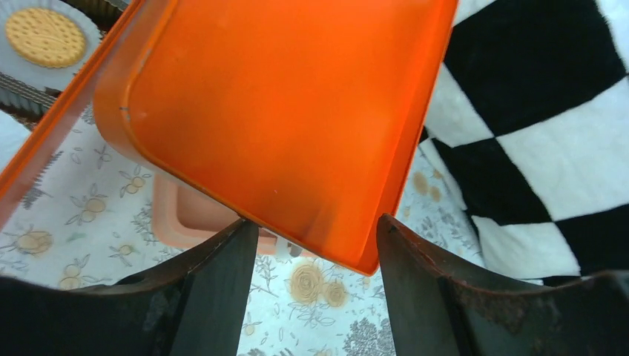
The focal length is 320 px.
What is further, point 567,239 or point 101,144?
point 567,239

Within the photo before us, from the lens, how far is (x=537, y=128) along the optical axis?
395 millimetres

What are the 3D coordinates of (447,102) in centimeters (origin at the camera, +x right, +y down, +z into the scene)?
(17.7, -10.8, 43.5)

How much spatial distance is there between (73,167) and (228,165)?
0.609 ft

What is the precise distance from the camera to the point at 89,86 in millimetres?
244

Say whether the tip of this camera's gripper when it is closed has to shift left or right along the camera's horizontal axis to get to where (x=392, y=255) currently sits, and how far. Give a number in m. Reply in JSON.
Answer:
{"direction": "right", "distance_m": 0.028}

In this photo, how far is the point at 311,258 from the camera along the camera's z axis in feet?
1.192

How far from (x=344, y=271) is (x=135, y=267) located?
223 millimetres

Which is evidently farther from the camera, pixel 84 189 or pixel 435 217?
pixel 435 217

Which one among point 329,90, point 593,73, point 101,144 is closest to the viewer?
point 329,90

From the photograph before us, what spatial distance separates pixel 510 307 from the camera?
4.5cm

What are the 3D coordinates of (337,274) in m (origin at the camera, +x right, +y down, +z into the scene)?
(0.024, 0.110, 0.378)

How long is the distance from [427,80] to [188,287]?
23.8cm

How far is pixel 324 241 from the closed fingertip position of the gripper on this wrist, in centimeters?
5.4

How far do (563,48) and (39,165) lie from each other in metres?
0.509

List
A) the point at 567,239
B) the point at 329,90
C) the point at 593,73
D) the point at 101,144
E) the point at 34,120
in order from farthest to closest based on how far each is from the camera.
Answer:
the point at 567,239 → the point at 593,73 → the point at 101,144 → the point at 34,120 → the point at 329,90

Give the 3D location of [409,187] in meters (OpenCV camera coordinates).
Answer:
(0.144, 0.009, 0.500)

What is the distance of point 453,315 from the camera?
0.210 ft

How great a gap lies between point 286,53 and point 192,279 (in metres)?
0.134

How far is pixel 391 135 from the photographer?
0.242 metres

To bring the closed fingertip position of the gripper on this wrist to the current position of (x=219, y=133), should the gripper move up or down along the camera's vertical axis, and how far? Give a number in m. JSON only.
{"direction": "up", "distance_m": 0.040}

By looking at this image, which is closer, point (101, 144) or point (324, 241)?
point (324, 241)

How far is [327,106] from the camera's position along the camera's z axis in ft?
0.645

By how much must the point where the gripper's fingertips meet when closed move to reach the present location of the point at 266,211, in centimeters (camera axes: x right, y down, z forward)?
(-2.6, -0.3, 1.8)

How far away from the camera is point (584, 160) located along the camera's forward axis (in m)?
0.393

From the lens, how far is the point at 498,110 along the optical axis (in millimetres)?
404

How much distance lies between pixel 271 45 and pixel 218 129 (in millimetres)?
54
